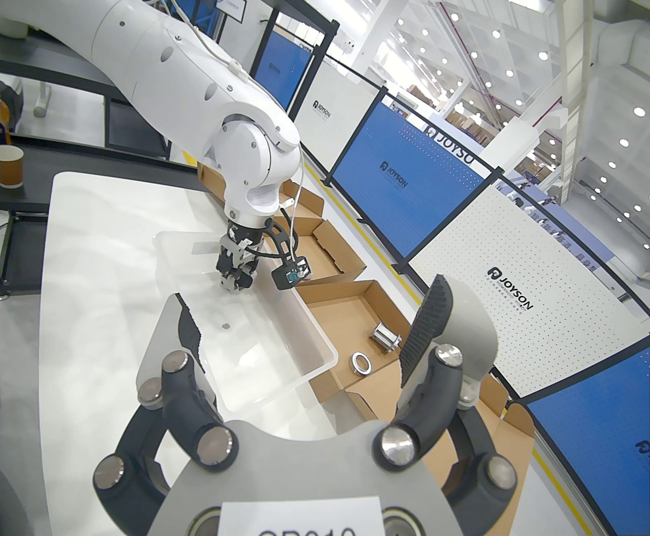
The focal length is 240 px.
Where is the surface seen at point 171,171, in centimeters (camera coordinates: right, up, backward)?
(-39.3, 25.8, -62.5)

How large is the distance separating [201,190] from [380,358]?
0.608 metres

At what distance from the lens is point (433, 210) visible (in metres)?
0.937

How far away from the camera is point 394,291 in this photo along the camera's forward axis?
2.715 ft

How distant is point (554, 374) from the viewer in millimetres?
689

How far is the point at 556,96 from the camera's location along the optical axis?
240.7 cm

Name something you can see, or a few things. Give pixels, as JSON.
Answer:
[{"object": "paper cup", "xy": [10, 165]}]

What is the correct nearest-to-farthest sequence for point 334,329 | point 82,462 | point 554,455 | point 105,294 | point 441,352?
point 441,352
point 82,462
point 105,294
point 334,329
point 554,455

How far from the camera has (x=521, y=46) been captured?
288.2 cm

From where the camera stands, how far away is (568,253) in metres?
0.675

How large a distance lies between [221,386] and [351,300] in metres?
0.393

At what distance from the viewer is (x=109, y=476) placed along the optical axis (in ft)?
0.186

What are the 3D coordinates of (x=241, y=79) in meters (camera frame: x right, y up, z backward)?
(-0.086, 0.209, -0.255)

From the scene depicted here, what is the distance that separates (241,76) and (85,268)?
1.157 ft

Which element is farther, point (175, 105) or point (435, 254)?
point (435, 254)

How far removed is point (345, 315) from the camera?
0.595m

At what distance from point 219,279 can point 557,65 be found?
4.863 metres

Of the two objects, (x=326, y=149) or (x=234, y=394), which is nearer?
(x=234, y=394)
